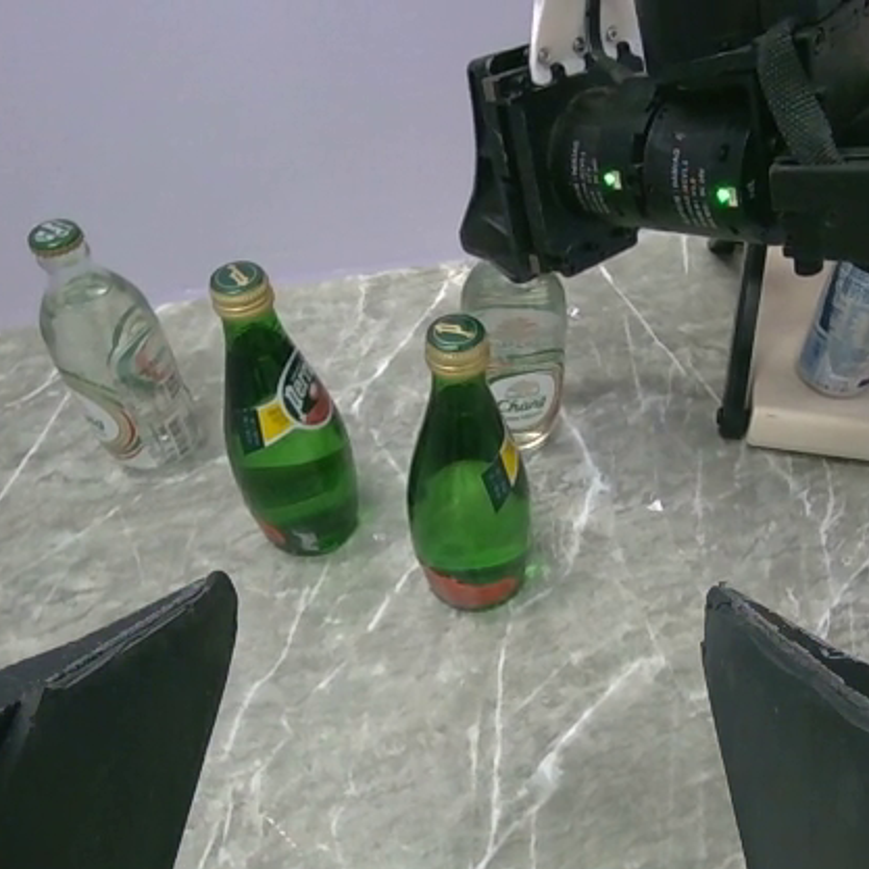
forward TCP travel left to the can @ (x=861, y=307):
32.7 cm.
the green cap @ (x=55, y=238) lateral position vs fingertips:
23.5 cm to the left.
forward TCP travel left to the green bottle @ (x=467, y=474):
18.0 cm.
the green cap @ (x=55, y=238) forward separation from fingertips along the tool axis:
29.9 cm.
the can @ (x=861, y=307) left-right offset relative to the gripper:
22.1 cm to the right.
